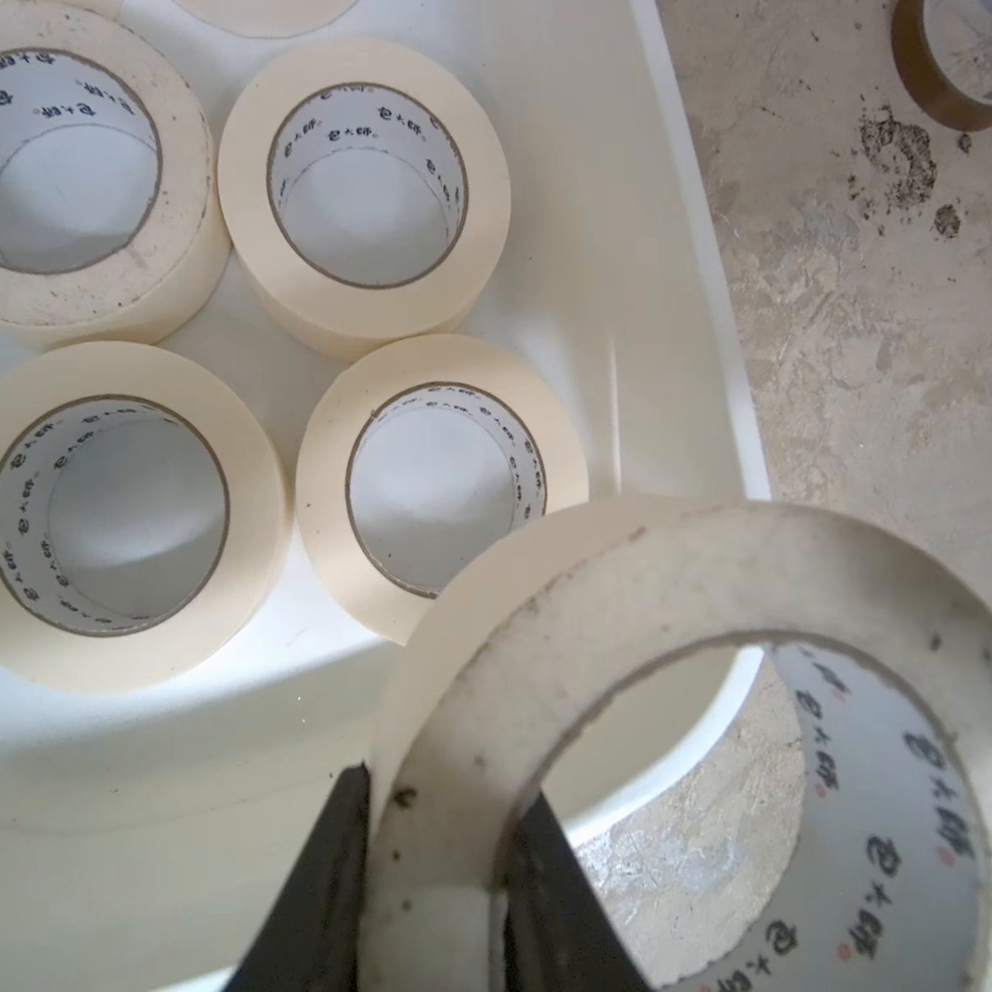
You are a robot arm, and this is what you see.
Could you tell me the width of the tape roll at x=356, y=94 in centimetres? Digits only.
11.4

